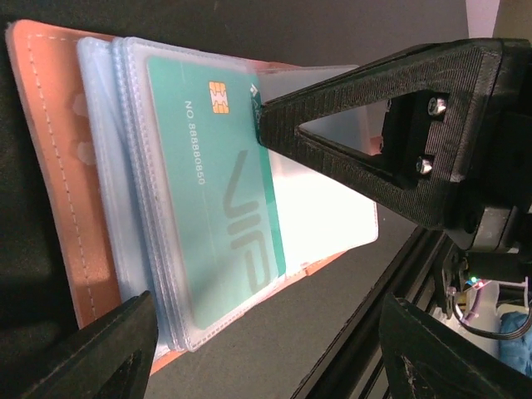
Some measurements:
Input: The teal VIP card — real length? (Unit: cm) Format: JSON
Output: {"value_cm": 8.5}
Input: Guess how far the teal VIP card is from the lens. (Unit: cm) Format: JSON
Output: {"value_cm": 11.1}
